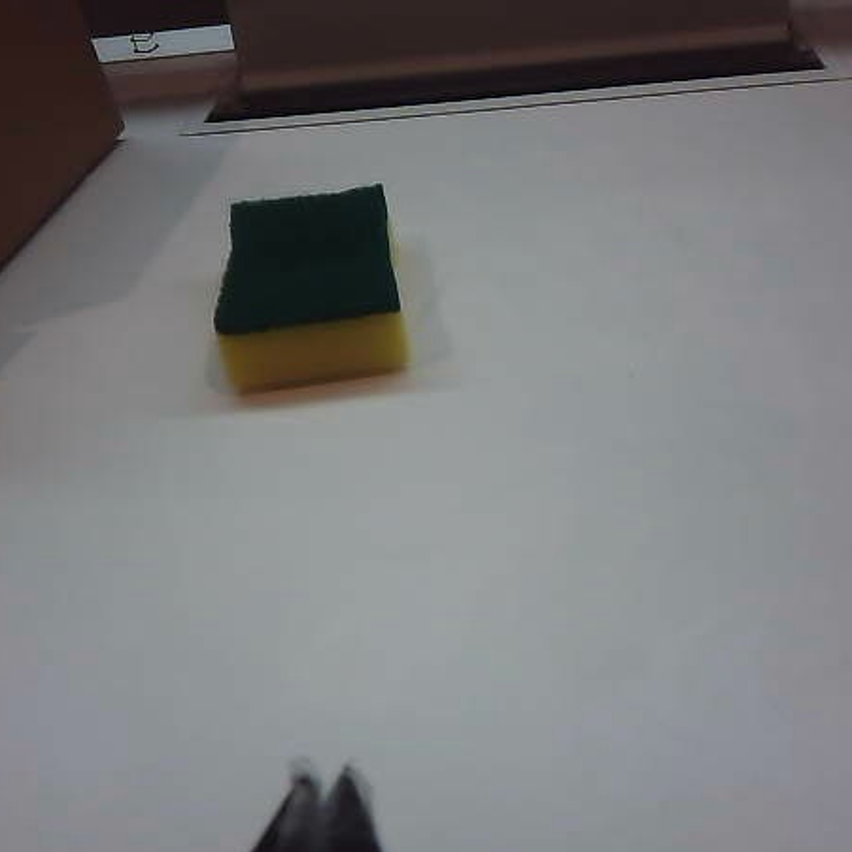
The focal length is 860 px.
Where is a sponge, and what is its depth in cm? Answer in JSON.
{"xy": [310, 301], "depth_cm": 32.1}
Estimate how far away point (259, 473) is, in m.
0.296
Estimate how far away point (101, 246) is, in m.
0.440
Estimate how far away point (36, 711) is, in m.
0.235
